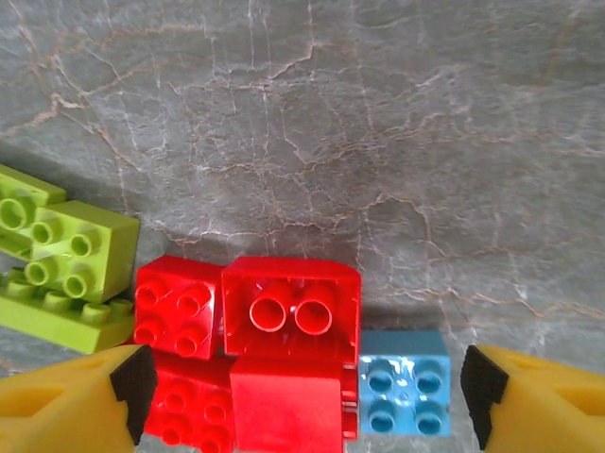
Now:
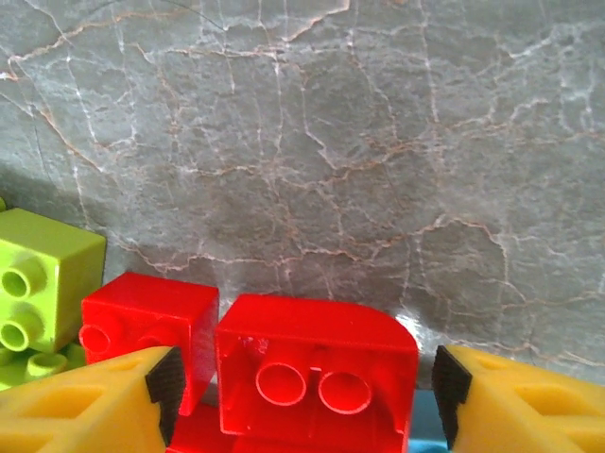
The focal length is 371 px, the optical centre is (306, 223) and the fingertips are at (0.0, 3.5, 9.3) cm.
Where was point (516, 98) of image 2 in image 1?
[423, 112]
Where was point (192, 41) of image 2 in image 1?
[207, 80]
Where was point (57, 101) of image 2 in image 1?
[110, 122]
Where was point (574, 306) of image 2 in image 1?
[478, 257]
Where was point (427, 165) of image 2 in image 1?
[368, 159]
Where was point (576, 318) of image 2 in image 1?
[480, 267]
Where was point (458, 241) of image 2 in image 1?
[394, 212]
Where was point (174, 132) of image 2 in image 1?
[193, 141]
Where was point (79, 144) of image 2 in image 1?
[124, 152]
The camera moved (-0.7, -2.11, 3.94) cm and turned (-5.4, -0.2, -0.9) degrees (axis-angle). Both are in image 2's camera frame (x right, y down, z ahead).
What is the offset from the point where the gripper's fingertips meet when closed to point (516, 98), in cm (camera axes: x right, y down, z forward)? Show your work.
Same point in image 1: (423, 112)
Lens distortion: small
Corrected for the turn = (423, 112) rotated by (5.4, 0.2, 0.9) degrees = (430, 74)
Parallax in x = 430 - 516 = -86 px
Pixels from centre = 430 - 306 = 124 px
Depth = (focal length * move right - pixels from centre * move ahead) / parallax = (371 * (-0.7) - 124 * 3.94) / (-86) = (-259.7 - 488.56) / (-86) = -748.26 / (-86) = 8.7 cm
Right of the camera = (x - centre x) * depth / focal length = (516 - 306) * 8.7 / 371 = 4.9 cm
Down from the camera = (y - centre y) * depth / focal length = (98 - 223) * 8.7 / 371 = -2.9 cm
Offset = (right, down, depth) - fingertips = (4.9, -2.9, 8.7) - (0.0, 3.5, 9.3) = (4.9, -6.4, -0.6) cm
Between the fingers? no
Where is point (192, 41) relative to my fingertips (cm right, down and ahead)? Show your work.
Same point in image 1: (207, 80)
Lens distortion: small
Corrected for the turn = (207, 80) rotated by (5.4, 0.2, 0.9) degrees = (207, 37)
Parallax in x = 207 - 192 = 15 px
Pixels from centre = 207 - 306 = -99 px
Depth = (focal length * move right - pixels from centre * move ahead) / parallax = (371 * (-0.7) - (-99) * 3.94) / 15 = (-259.7 - (-390.06)) / 15 = 130.36 / 15 = 8.7 cm
Right of the camera = (x - centre x) * depth / focal length = (192 - 306) * 8.7 / 371 = -2.7 cm
Down from the camera = (y - centre y) * depth / focal length = (41 - 223) * 8.7 / 371 = -4.3 cm
Offset = (right, down, depth) - fingertips = (-2.7, -4.3, 8.7) - (0.0, 3.5, 9.3) = (-2.7, -7.8, -0.6) cm
Between the fingers? no
